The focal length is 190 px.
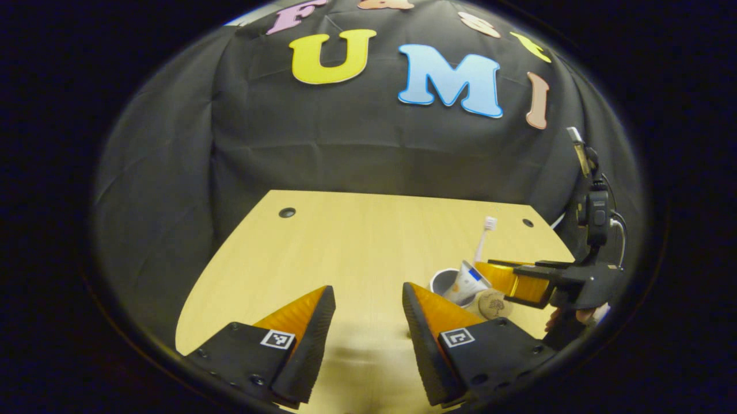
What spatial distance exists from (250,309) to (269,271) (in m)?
0.126

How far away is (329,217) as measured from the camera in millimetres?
590

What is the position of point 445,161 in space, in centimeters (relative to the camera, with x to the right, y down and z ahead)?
(29.5, -21.2, 63.1)

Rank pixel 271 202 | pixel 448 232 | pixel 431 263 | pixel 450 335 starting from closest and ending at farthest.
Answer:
pixel 450 335, pixel 431 263, pixel 448 232, pixel 271 202

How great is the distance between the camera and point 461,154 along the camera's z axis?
0.606 m

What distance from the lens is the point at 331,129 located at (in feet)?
2.052

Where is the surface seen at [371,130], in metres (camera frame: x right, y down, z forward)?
(0.013, -0.332, 0.612)

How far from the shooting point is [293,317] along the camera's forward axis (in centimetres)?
9.4

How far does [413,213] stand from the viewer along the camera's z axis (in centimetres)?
61.7

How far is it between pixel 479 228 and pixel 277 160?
33.59 inches

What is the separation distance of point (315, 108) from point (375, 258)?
0.637 m

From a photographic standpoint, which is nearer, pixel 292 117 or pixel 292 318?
pixel 292 318

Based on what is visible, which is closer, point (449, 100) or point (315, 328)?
point (315, 328)

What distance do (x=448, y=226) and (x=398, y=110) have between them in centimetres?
48.9

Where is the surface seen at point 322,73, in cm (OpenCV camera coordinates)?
(-17.2, -59.0, 49.7)

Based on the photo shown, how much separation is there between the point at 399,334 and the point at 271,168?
833mm

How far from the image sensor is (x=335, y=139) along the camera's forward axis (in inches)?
25.43

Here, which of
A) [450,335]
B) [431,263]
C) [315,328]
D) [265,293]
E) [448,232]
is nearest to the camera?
[450,335]

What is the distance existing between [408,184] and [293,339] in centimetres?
69.0

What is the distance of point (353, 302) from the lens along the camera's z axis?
0.326 meters

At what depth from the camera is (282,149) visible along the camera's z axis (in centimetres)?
68.3

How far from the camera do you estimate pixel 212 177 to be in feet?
2.605

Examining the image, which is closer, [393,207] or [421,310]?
[421,310]
